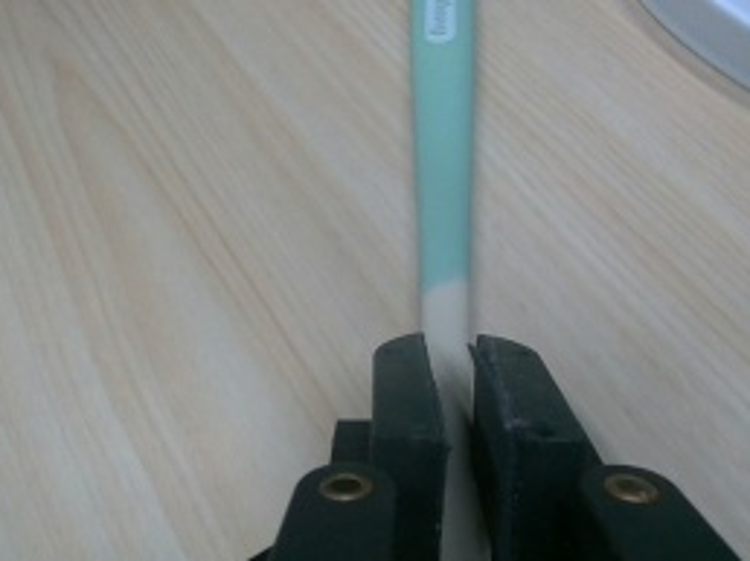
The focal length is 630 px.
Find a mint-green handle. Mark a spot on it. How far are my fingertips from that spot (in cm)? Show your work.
Where the fingertips would meet: at (443, 396), depth: about 11.2 cm
Mint-green handle: at (449, 167), depth: about 13.5 cm
Ahead = object depth - fingertip depth = 13.5 - 11.2 = 2.3 cm
Right of the fingertips: about 0.3 cm
Down from the fingertips: about -4.8 cm
Distance = sqrt(ahead^2 + right^2 + down^2) = sqrt(2.3^2 + 0.3^2 + (-4.8)^2) = 5.3 cm
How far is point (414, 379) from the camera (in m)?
0.09
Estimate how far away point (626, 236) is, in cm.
12.8
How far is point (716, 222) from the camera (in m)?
0.13
